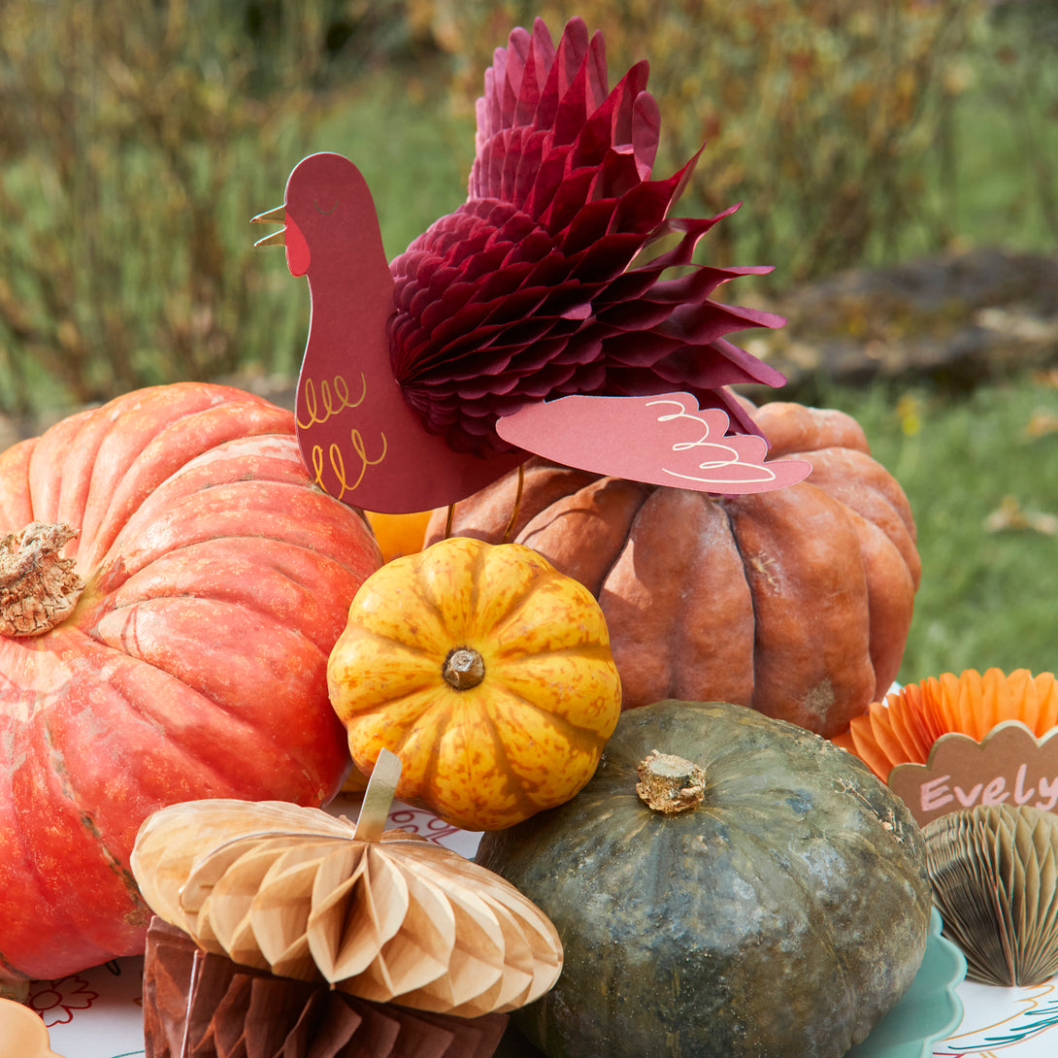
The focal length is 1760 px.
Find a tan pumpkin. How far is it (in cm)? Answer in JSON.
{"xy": [736, 572], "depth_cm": 68.4}
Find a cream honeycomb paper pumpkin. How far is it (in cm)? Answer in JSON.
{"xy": [347, 902], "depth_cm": 53.3}
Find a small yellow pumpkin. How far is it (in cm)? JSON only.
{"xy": [478, 681], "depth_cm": 59.4}
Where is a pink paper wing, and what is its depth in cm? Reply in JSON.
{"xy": [650, 444], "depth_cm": 63.6}
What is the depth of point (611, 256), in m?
0.652
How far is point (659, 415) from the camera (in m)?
0.639
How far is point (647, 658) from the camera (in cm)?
67.9
